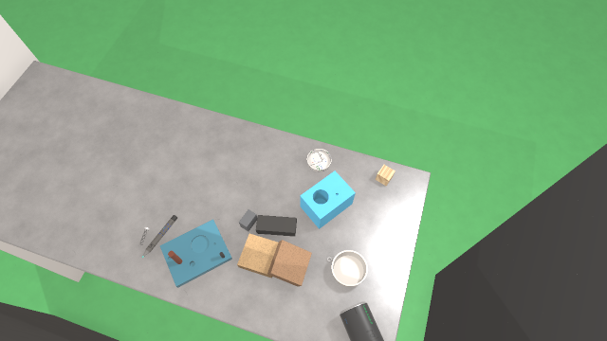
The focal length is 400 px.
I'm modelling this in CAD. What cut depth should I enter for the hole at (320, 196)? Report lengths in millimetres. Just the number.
54
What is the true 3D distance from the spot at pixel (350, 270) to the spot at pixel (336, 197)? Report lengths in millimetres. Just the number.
176
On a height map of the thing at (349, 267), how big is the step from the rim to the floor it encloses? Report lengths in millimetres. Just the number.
24
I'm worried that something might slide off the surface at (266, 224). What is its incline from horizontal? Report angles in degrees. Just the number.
0
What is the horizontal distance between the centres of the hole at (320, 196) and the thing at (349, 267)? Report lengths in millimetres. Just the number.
174
